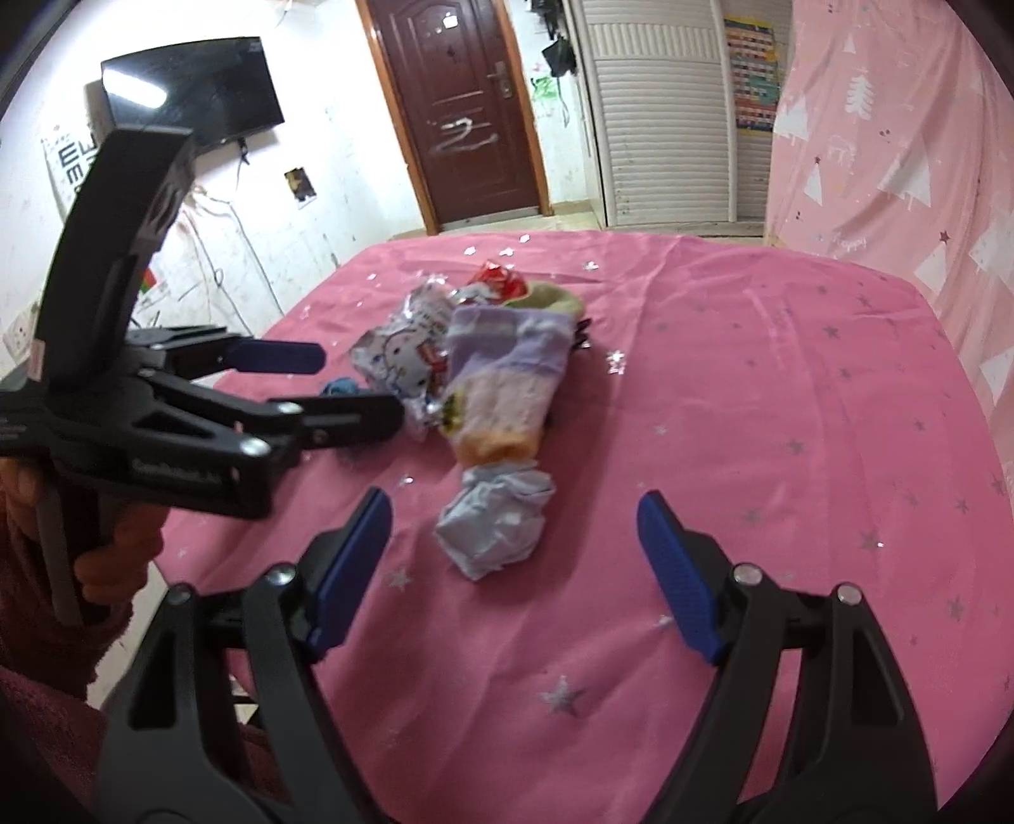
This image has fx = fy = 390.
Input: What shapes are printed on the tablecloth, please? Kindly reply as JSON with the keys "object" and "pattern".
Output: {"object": "tablecloth", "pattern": "stars"}
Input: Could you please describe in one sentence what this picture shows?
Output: A pink-covered table in a room holds a small pile of items, including a sock-like piece of fabric, shiny wrappers and crumpled white paper, with one gripper's open jaws in the foreground and another hand-held gripper reaching in from the left.
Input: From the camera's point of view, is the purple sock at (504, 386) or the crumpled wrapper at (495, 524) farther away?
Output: Farther: the purple sock
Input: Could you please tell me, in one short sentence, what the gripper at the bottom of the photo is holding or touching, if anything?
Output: Its jaws are open and it isn't holding anything.
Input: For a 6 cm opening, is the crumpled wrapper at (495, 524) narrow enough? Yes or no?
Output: yes
